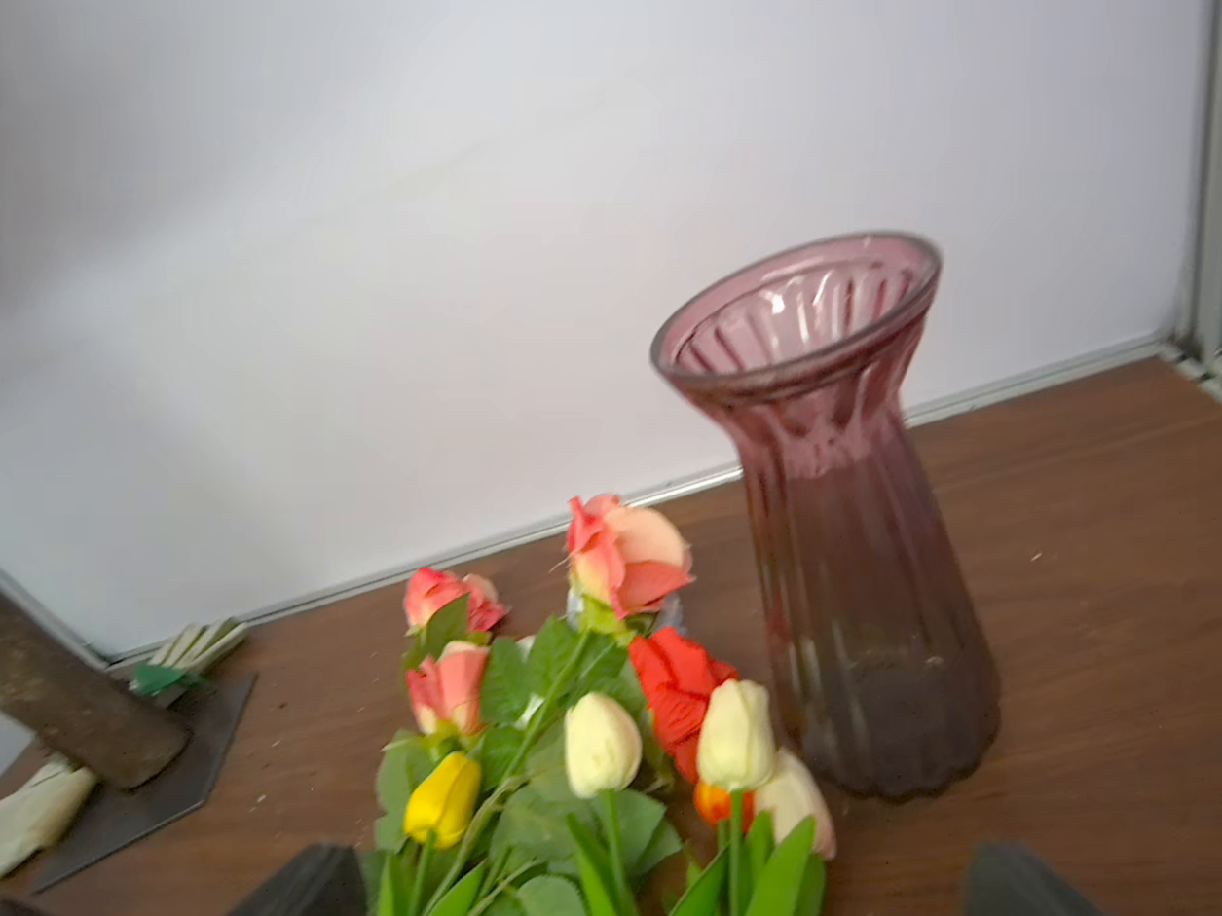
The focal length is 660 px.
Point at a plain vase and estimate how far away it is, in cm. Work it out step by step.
Position in the image: (926, 711)
Endpoints: (788, 251), (863, 794)
Size in pixels = √((863 - 788)² + (794 - 251)²) = 548 px
Actual size ≈ 22.0 cm
Distance = focal length × actual size / size in pixels = 660 × 22.0 / 548 = 26.5 cm
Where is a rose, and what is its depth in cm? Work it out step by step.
Position in the image: (627, 548)
Endpoints: (570, 560), (687, 549)
Size in pixels = √((687 - 570)² + (560 - 549)²) = 118 px
Actual size ≈ 6.8 cm
Distance = focal length × actual size / size in pixels = 660 × 6.8 / 118 = 38.0 cm
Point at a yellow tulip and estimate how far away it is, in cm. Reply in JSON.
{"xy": [439, 808], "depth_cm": 37.2}
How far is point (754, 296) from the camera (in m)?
0.258
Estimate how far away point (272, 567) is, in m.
0.698
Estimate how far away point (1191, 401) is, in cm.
44.0
